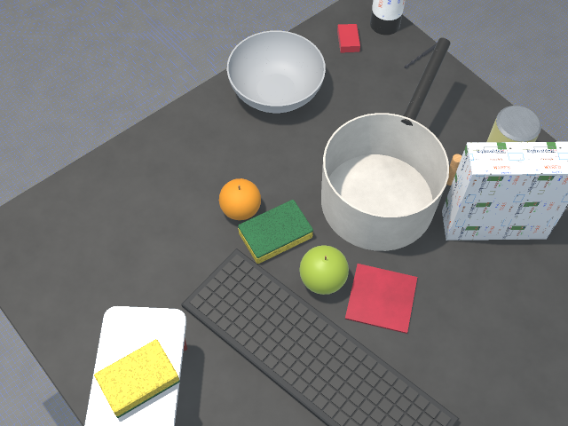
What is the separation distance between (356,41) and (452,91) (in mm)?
207

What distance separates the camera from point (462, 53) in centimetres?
261.7

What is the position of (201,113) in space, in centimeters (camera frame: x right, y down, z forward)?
(-15.0, -18.3, 142.9)

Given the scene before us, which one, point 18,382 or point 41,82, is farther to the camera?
point 41,82

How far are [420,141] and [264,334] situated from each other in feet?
1.357

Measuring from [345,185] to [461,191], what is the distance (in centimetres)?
22.8

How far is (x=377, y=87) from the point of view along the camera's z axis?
4.807 ft

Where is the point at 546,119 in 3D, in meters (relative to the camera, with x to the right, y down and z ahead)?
(0.833, -0.297, 2.481)

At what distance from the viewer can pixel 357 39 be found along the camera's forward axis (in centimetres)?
149.9

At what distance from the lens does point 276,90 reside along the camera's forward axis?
4.768 feet

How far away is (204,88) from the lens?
145.8cm

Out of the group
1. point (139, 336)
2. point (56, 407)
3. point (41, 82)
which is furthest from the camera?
point (41, 82)

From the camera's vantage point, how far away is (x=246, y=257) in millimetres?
1264

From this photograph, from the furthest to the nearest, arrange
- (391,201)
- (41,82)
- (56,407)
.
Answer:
(41,82), (56,407), (391,201)

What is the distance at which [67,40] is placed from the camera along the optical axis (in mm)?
2624

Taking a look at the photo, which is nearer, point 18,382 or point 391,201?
point 391,201

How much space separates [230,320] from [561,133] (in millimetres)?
1624

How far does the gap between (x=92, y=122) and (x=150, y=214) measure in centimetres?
122.8

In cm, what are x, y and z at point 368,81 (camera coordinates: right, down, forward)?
(16.0, -24.8, 147.2)

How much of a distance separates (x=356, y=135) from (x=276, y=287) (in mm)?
297

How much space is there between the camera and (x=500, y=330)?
48.05 inches

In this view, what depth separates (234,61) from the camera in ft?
4.705
